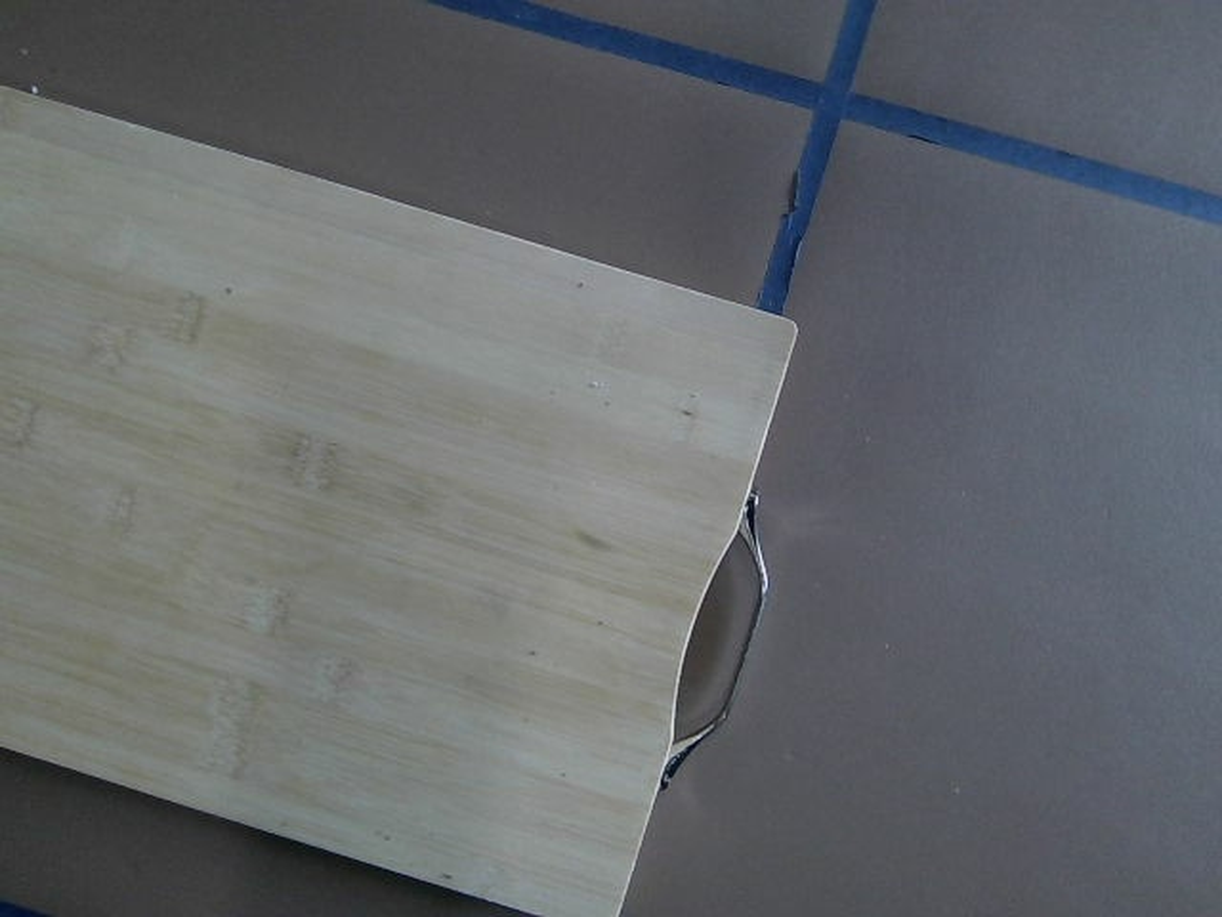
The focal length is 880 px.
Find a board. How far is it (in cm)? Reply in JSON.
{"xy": [375, 482], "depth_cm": 33.3}
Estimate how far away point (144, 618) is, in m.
0.336
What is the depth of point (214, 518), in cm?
33.4
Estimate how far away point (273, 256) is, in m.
0.333
